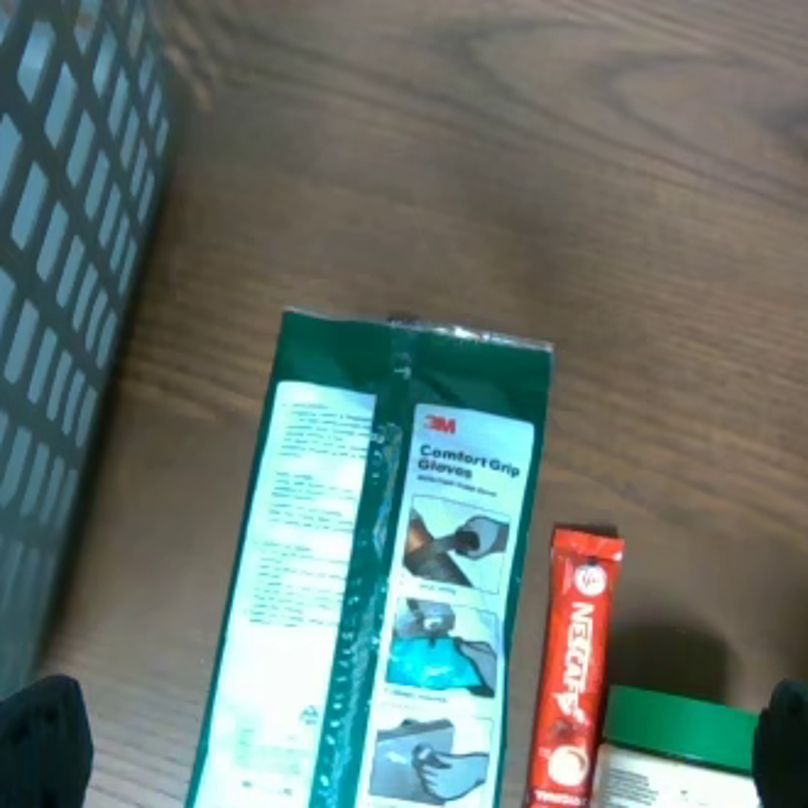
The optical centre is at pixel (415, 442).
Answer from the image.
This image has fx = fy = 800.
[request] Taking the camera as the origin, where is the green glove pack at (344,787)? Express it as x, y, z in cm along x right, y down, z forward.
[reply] (-3.1, 14.9, 34.1)
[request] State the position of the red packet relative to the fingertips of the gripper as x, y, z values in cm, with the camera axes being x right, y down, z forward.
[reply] (8.3, 2.0, 28.4)
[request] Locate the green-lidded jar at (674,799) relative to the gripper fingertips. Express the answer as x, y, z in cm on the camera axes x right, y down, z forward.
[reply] (9.9, 10.2, 20.5)
